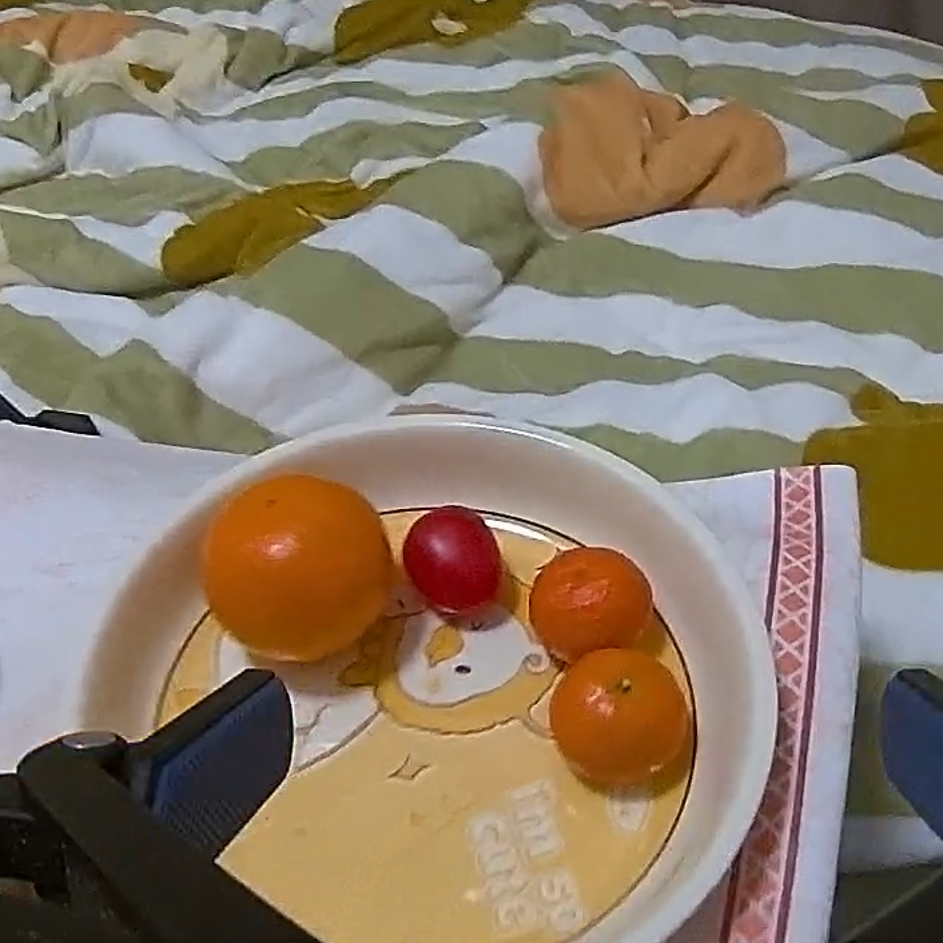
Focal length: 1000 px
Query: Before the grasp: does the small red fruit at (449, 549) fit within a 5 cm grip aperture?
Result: Yes.
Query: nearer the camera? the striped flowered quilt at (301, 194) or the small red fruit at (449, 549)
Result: small red fruit
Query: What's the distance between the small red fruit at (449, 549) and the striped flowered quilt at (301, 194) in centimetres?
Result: 61.8
